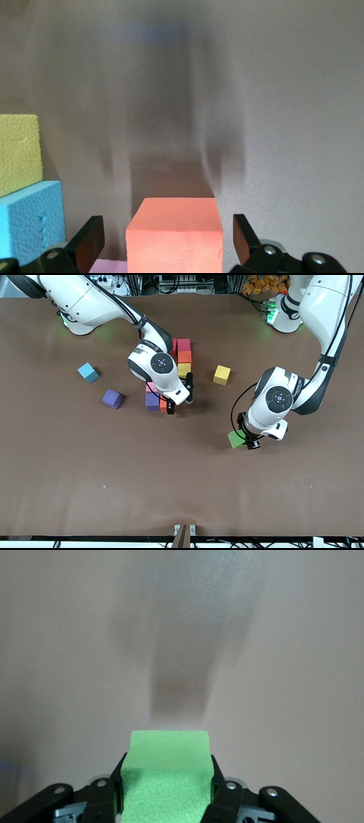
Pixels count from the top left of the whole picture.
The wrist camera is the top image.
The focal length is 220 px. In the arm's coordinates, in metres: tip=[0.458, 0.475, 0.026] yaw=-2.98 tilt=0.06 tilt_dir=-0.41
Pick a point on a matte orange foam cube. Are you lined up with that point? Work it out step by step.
Matte orange foam cube: at (175, 234)
Going straight down, the gripper lands at: (168, 217)
Gap right in the image ≈ 0.007 m
Gap up in the image ≈ 0.005 m, ignoring height (the point only appears below the landing spot because of the viewpoint)
Image right, in the arm's axes = (cos(yaw), sin(yaw)) = (cos(-2.98), sin(-2.98)) = (-0.987, -0.161)
Image up, in the arm's axes = (-sin(yaw), cos(yaw)) = (0.161, -0.987)
Move = gap right × image right + gap up × image up = 0.007 × (-0.987, -0.161) + 0.005 × (0.161, -0.987) = (-0.006, -0.006) m
Goal = tip + move = (0.458, 0.475) + (-0.006, -0.006) = (0.452, 0.469) m
Distance to move = √((-0.006)² + (-0.006)²) = 0.008 m
Lined up (within 0.02 m)? 0.008 < 0.02, so yes
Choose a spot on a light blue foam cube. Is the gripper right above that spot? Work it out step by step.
Light blue foam cube: at (31, 218)
Going straight down, the gripper lands at: (168, 217)
Gap right in the image ≈ -0.104 m
Gap up in the image ≈ 0.000 m
Image right, in the arm's axes = (cos(yaw), sin(yaw)) = (cos(-2.98), sin(-2.98)) = (-0.987, -0.161)
Image up, in the arm's axes = (-sin(yaw), cos(yaw)) = (0.161, -0.987)
Move = gap right × image right + gap up × image up = -0.104 × (-0.987, -0.161) + 0.000 × (0.161, -0.987) = (0.103, 0.017) m
Goal = tip + move = (0.458, 0.475) + (0.103, 0.017) = (0.561, 0.492) m
Distance to move = √(0.103² + 0.017²) = 0.104 m
Lined up (within 0.02 m)? 0.104 ≥ 0.02, so no
